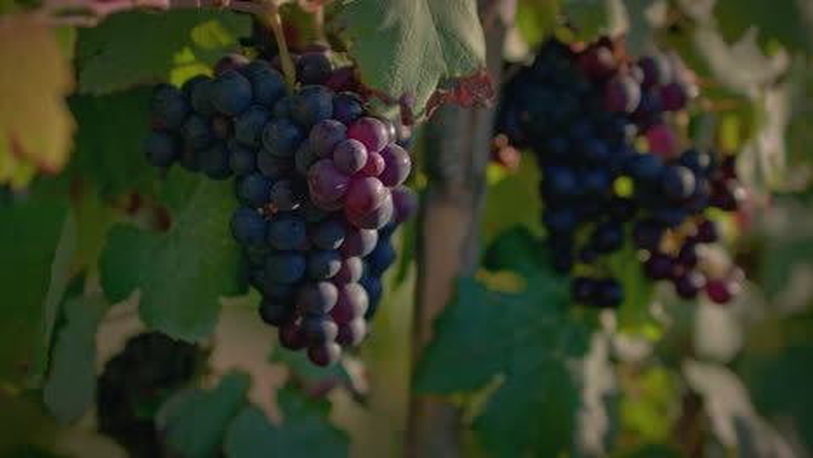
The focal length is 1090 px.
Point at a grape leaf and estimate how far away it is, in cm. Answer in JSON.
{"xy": [155, 47], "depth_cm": 41.8}
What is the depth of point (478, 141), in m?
0.505
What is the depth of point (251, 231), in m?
0.383
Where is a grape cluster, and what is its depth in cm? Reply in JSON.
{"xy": [296, 188], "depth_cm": 38.0}
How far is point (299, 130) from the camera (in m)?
0.372
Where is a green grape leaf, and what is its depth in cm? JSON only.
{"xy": [179, 259], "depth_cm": 41.4}
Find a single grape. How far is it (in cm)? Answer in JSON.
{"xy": [372, 215], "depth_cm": 37.0}
